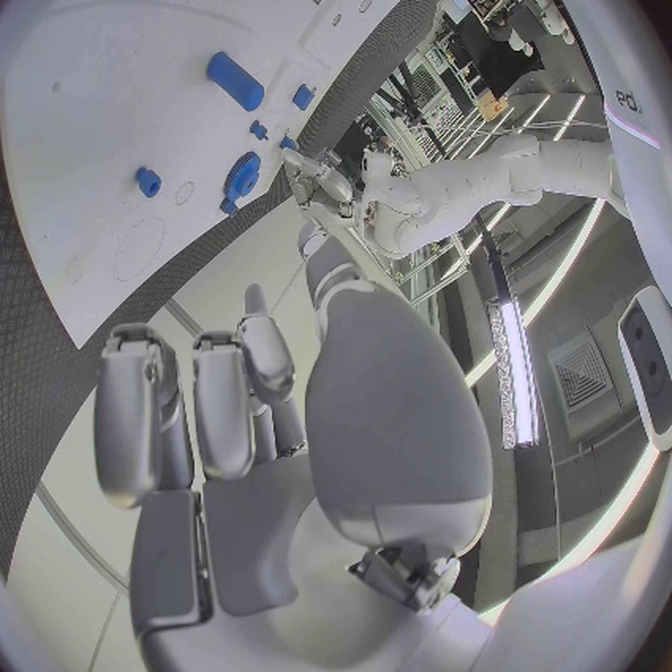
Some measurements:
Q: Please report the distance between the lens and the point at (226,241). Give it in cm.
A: I'd say 39.2 cm.
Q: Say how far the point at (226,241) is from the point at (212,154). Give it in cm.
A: Approximately 25.8 cm.
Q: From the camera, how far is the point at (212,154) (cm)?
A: Around 15.7 cm.
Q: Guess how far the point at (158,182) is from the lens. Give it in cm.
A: 9.1 cm.
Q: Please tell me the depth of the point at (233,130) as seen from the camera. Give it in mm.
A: It's roughly 159 mm from the lens.
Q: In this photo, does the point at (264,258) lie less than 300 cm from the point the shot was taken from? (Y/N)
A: Y
